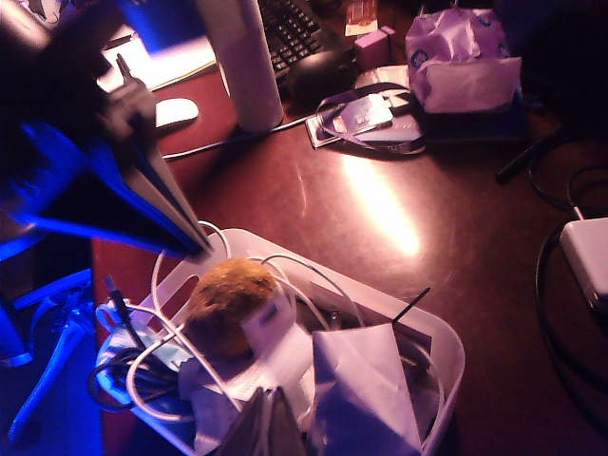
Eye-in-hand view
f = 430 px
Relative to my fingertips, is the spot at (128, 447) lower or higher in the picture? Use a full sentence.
In the picture, the spot at (128, 447) appears lower than the fingertips.
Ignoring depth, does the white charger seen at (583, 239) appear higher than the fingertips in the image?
Yep.
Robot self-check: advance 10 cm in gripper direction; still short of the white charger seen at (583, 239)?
yep
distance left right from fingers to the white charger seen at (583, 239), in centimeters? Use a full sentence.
The lateral move that lines the hand up with the white charger seen at (583, 239) is 23.6 cm right.
